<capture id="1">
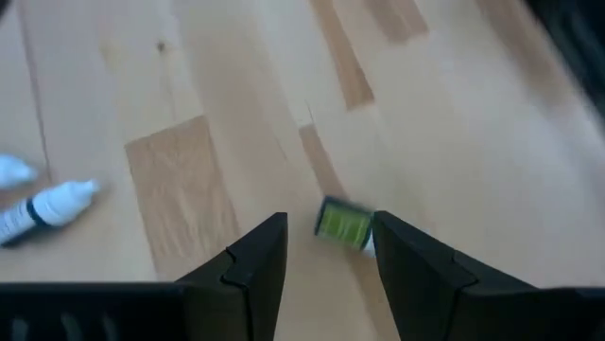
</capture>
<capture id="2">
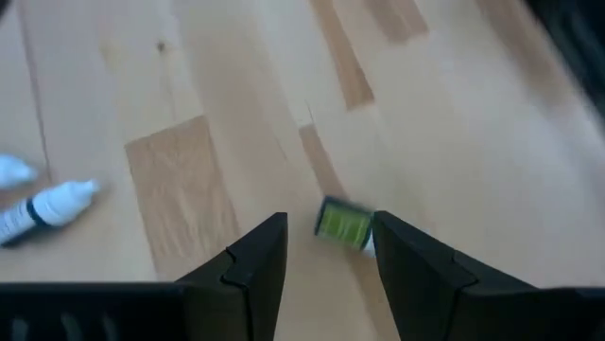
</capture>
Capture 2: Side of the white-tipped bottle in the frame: left.
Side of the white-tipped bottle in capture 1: left.
